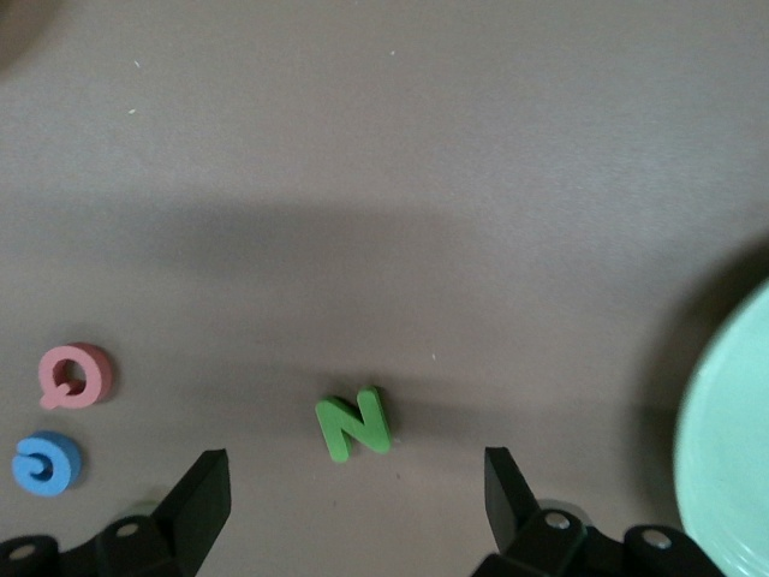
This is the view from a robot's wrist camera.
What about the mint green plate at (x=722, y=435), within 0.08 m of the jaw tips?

Nope

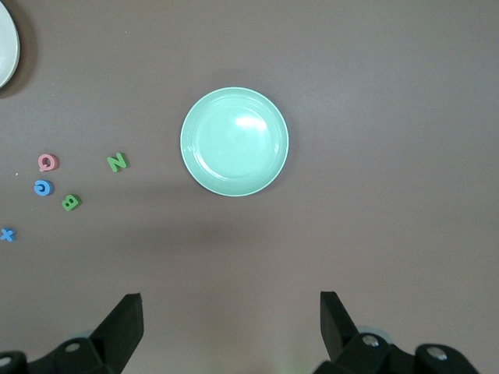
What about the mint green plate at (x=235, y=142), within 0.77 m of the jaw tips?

Yep

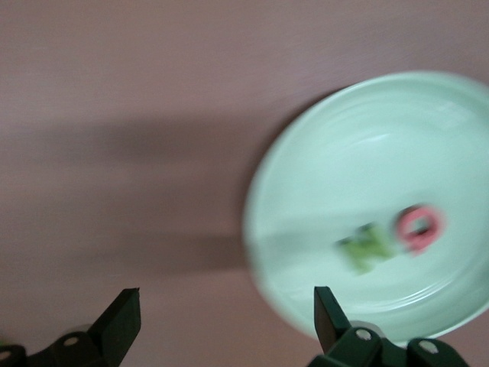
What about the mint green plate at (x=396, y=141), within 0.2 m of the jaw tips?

Yep

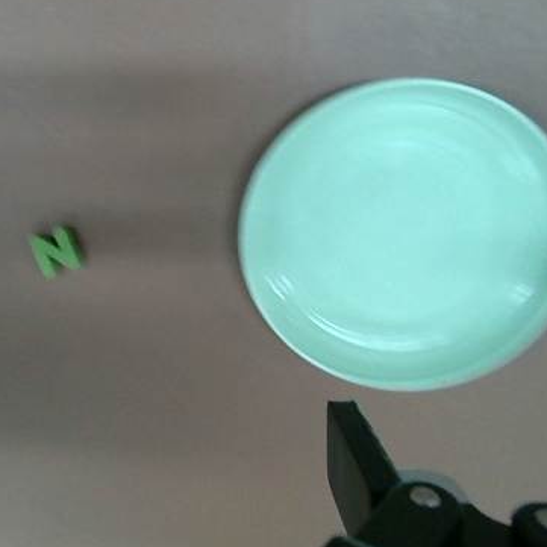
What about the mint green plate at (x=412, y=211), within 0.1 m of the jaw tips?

Nope

